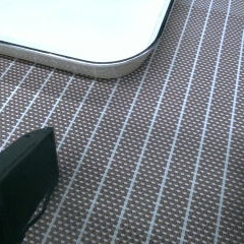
Q1. At what distance from the camera does the striped grey placemat seen at (149, 152) appear? A rough figure will do.
A1. 103 mm

Q2. what is distance between the point at (1, 141) and the white rectangular tray seen at (58, 25)
A rough figure will do.
A2. 83 mm

Q3. The point at (112, 34) from the striped grey placemat seen at (149, 152), distance? A rough figure will do.
A3. 82 mm

Q4. Work out how far the point at (74, 112) is from the camera's viewpoint. A rough figure will do.
A4. 116 mm

Q5. Distance of the white rectangular tray seen at (58, 25) from the lens? A rough figure will do.
A5. 146 mm

Q6. Can you measure the point at (67, 162) to the point at (16, 47)? A rough figure will do.
A6. 64 mm

